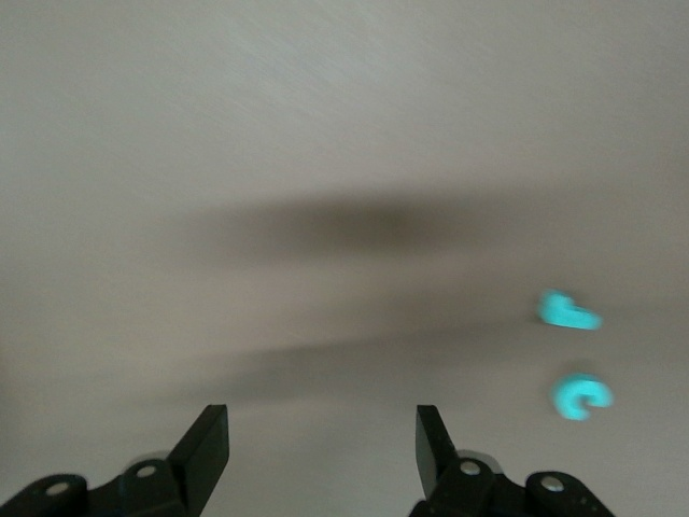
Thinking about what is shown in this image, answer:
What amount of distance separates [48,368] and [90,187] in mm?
104

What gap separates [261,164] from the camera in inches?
7.60

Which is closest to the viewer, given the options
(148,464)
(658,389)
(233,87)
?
(148,464)

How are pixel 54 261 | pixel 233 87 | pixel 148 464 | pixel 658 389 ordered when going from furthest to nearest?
pixel 658 389 > pixel 54 261 > pixel 233 87 > pixel 148 464

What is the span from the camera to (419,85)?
0.18 metres

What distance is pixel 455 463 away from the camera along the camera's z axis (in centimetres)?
11.2

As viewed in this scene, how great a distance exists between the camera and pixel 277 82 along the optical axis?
183mm

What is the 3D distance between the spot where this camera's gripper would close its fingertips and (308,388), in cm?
6.4

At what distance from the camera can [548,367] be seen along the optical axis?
0.734 ft

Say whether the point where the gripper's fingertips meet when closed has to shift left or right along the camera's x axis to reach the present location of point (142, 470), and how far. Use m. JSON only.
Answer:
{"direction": "left", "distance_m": 0.044}

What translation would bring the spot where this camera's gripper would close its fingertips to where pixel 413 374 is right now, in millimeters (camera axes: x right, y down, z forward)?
(46, -2, 60)

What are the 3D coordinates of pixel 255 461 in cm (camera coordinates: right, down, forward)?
(-5.3, 11.5, 24.0)

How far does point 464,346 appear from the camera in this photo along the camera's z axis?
0.22 m

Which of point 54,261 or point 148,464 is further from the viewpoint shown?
point 54,261

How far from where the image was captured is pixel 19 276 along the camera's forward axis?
0.21 m

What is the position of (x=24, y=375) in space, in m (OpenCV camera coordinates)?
(-0.176, 0.061, 0.224)

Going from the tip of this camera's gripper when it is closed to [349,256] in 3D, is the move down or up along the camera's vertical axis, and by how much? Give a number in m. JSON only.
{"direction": "up", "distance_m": 0.065}

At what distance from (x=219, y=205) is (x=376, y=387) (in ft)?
0.41

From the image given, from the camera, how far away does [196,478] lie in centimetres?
12.4

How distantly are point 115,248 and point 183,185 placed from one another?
0.157 feet

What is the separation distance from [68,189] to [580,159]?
24.2 centimetres

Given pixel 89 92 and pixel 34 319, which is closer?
pixel 89 92

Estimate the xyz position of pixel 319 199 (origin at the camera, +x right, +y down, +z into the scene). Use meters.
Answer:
(-0.014, -0.030, 0.198)

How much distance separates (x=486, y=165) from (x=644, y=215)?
8.3 cm

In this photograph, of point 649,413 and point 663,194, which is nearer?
point 663,194

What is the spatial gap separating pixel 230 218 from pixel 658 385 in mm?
245

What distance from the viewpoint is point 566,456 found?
0.24m
